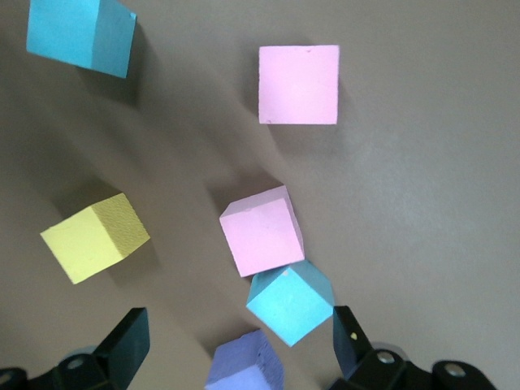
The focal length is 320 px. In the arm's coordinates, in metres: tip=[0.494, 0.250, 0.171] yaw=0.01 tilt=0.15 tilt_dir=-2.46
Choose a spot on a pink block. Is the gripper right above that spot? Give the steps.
Pink block: at (262, 231)
Where the gripper would land: (263, 237)
Gap right in the picture ~ 0.000 m
Gap up in the picture ~ 0.006 m
Picture right, in the arm's axes = (cos(yaw), sin(yaw)) = (cos(0.01), sin(0.01)) = (1.000, 0.010)
Picture up, in the arm's axes = (-sin(yaw), cos(yaw)) = (-0.010, 1.000)
Move = gap right * picture right + gap up * picture up = 0.000 * (1.000, 0.010) + 0.006 * (-0.010, 1.000) = (0.000, 0.006) m
Target = tip + move = (0.494, 0.250) + (0.000, 0.006) = (0.494, 0.256) m
Distance to move = sqrt(0.000**2 + 0.006**2) = 0.006 m
Lined up (within 0.02 m)? 0.006 < 0.02, so yes
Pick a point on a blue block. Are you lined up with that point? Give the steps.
Blue block: at (288, 302)
Where the gripper would land: (263, 237)
Gap right in the picture ~ 0.023 m
Gap up in the picture ~ -0.062 m
Picture right, in the arm's axes = (cos(yaw), sin(yaw)) = (cos(0.01), sin(0.01)) = (1.000, 0.010)
Picture up, in the arm's axes = (-sin(yaw), cos(yaw)) = (-0.010, 1.000)
Move = gap right * picture right + gap up * picture up = 0.023 * (1.000, 0.010) + (-0.062) * (-0.010, 1.000) = (0.024, -0.062) m
Target = tip + move = (0.494, 0.250) + (0.024, -0.062) = (0.518, 0.188) m
Distance to move = sqrt(0.024**2 + (-0.062)**2) = 0.066 m
Lined up (within 0.02 m)? 0.066 >= 0.02, so no
